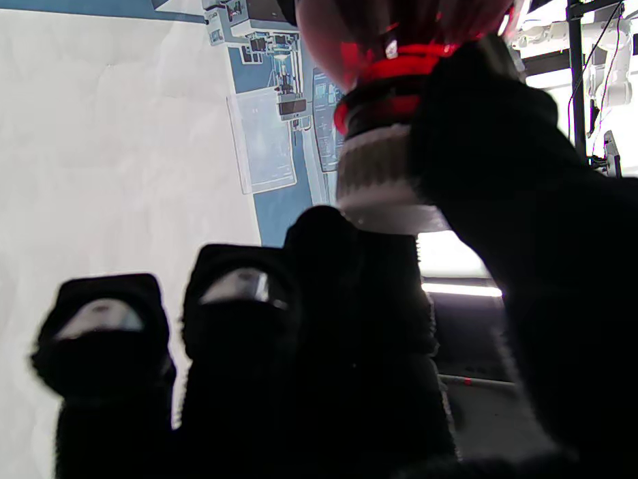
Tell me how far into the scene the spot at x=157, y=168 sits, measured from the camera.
It's about 62.1cm away.
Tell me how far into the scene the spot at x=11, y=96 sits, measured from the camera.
It's about 42.3cm away.
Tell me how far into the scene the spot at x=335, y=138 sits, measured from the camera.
It's about 122.1cm away.
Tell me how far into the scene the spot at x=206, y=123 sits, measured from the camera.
It's about 71.6cm away.
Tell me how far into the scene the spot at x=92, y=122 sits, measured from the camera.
It's about 51.6cm away.
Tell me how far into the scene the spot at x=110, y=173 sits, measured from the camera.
It's about 54.3cm away.
